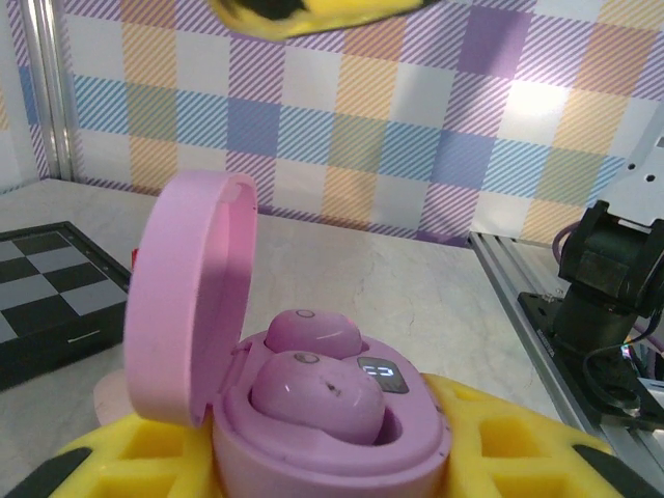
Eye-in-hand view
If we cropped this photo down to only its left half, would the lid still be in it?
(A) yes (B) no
A
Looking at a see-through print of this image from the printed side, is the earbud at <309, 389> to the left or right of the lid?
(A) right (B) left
A
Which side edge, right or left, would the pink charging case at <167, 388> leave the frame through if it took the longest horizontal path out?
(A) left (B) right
B
